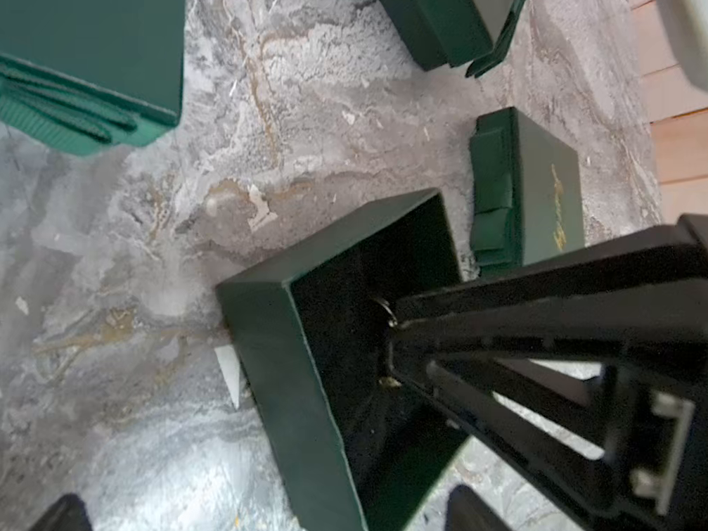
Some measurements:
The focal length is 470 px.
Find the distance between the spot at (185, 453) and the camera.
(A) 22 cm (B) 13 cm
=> (B) 13 cm
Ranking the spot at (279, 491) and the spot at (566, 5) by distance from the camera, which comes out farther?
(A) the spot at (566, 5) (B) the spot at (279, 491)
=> (A) the spot at (566, 5)
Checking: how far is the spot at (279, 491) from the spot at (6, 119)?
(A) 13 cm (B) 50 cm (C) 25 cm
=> (A) 13 cm
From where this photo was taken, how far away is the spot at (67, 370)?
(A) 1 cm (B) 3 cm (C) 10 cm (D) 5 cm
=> (C) 10 cm
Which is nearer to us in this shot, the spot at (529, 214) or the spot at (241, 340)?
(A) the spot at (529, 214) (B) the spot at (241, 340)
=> (B) the spot at (241, 340)
